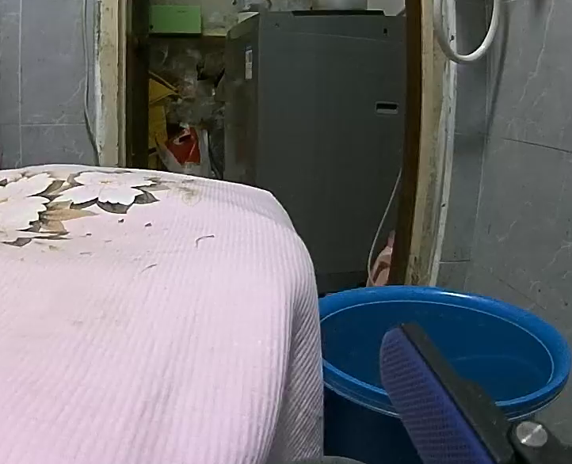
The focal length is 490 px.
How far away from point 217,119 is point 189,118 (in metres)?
0.109

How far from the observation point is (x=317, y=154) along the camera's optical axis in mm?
1357

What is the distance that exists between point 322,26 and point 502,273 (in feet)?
2.616

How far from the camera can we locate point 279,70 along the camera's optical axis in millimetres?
1264

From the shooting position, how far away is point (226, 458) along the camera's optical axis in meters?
0.193

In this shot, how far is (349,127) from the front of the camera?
136.1 centimetres

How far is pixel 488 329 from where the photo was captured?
0.508 meters

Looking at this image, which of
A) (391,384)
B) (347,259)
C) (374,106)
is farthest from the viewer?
(347,259)

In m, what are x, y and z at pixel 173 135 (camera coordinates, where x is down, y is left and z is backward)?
(-0.371, 0.423, -1.797)

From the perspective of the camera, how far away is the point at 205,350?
254mm

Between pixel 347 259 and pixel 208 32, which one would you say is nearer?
pixel 347 259

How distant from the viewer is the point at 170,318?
0.891ft

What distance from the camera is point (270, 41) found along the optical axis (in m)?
1.238

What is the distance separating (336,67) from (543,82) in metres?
0.633

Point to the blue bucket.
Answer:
(444, 362)

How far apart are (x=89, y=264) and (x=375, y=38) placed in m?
1.227

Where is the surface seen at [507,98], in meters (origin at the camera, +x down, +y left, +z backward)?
(-0.266, -0.490, -0.944)

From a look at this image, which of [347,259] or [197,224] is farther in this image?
[347,259]
